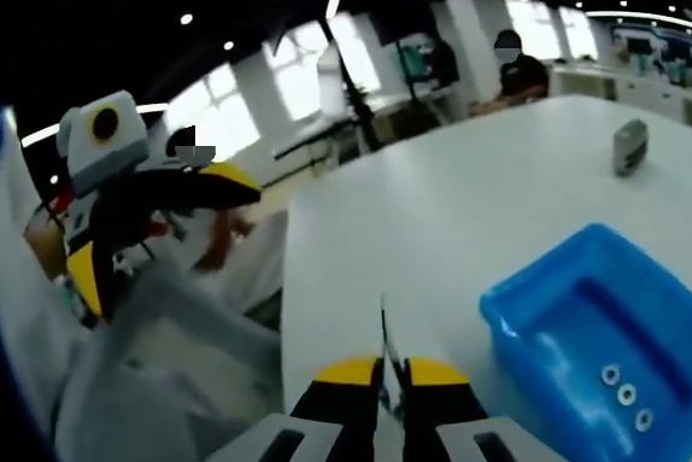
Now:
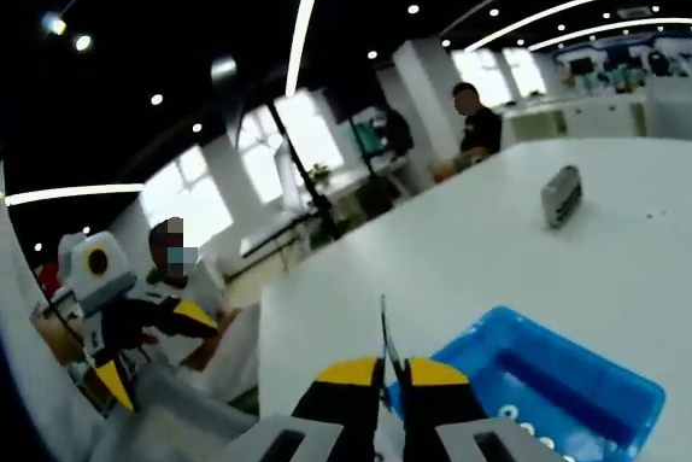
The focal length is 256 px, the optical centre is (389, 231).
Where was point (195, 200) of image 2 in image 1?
[223, 116]
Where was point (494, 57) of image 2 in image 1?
[550, 12]
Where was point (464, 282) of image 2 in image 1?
[534, 203]
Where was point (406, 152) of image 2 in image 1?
[451, 83]
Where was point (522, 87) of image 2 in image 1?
[574, 48]
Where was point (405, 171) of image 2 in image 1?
[447, 102]
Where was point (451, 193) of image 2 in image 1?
[506, 122]
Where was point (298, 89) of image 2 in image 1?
[339, 12]
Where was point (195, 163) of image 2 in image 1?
[225, 81]
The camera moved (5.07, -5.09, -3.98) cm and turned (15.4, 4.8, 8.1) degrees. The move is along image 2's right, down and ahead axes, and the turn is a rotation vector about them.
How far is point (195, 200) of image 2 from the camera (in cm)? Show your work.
In image 1: (223, 116)
Lens distortion: too large to triangulate
Depth by eye ≈ 329.6 cm
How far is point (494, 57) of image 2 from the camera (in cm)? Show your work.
In image 1: (550, 12)
Lens distortion: too large to triangulate
Depth by eye ≈ 433.7 cm
